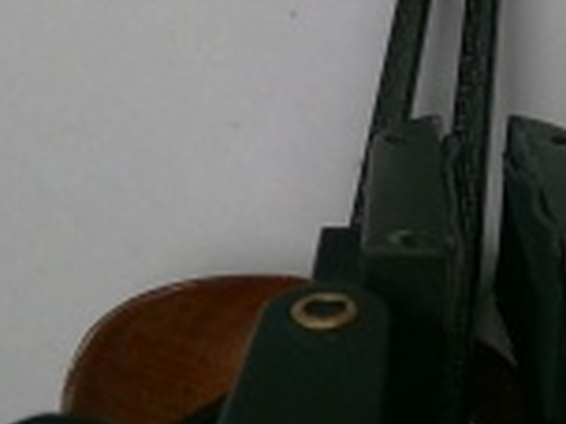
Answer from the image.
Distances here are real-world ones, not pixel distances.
straight-line distance point 139,273 to point 113,184: 16 millimetres
more remote of point 456,42 and point 418,187: point 456,42
direct distance point 418,187–point 452,172: 7 millimetres
camera-to-point 16,128 distance: 145 millimetres
